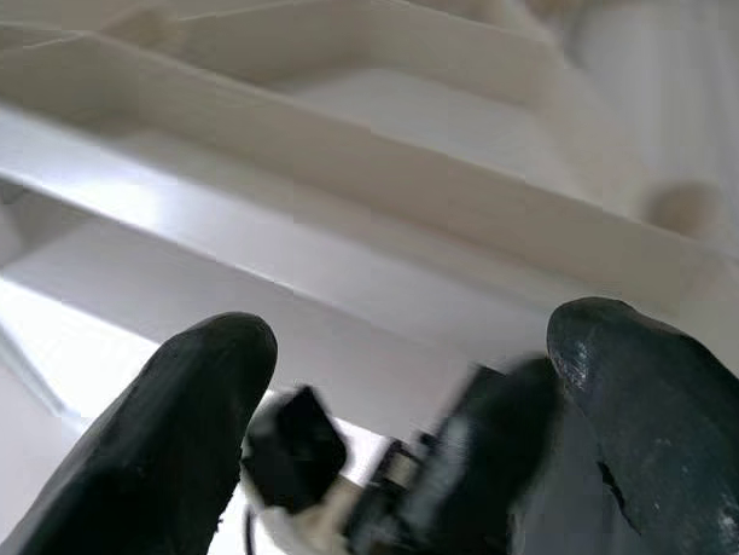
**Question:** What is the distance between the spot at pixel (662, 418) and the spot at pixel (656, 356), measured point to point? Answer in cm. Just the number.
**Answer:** 1

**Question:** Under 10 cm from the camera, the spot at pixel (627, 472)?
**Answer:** Yes

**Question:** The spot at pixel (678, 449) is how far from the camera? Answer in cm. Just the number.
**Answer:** 6

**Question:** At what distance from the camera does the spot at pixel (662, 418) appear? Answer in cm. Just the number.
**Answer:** 7

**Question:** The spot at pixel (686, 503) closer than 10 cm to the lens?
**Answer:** Yes

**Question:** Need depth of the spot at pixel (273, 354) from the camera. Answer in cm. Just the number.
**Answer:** 10

